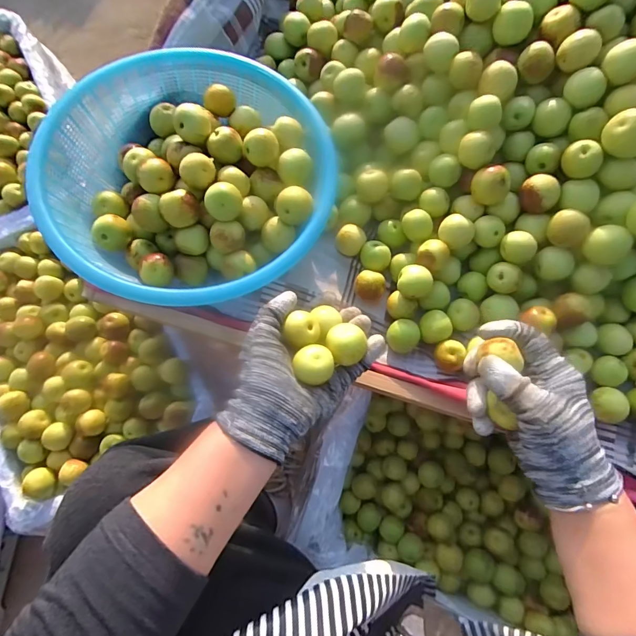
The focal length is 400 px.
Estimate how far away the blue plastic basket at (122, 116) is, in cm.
39.5
